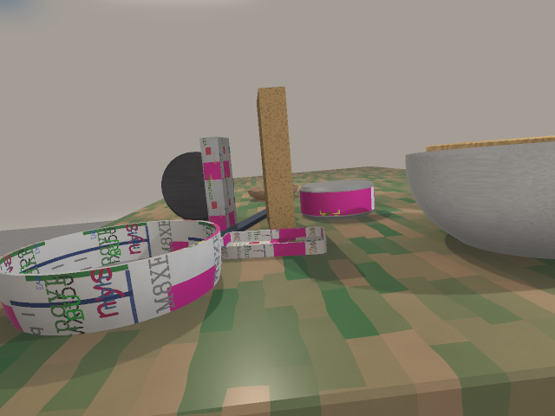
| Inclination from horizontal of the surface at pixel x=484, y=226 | 55 degrees |
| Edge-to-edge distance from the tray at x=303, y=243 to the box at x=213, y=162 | 5.1 cm |
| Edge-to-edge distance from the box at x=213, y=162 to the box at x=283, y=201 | 3.4 cm |
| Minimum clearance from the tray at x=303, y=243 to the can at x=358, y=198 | 7.2 cm |
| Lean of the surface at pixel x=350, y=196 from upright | 0 degrees |
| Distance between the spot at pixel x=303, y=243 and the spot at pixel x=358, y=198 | 13.6 cm |
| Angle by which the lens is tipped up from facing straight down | 81 degrees |
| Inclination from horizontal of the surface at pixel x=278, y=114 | 90 degrees |
